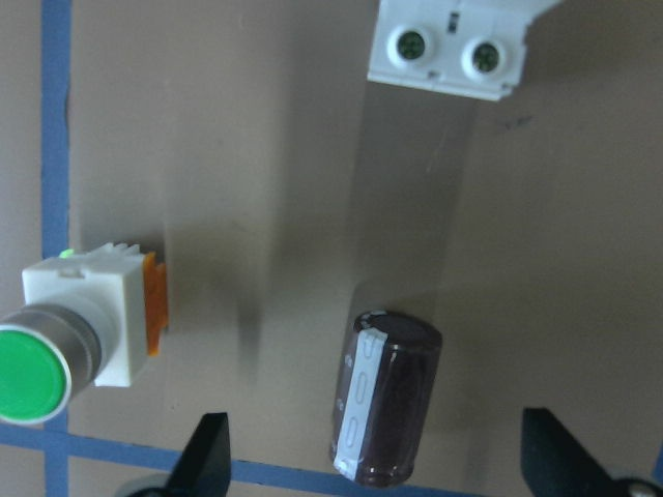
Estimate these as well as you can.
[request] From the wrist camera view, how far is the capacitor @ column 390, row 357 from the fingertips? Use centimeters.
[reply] 2.6
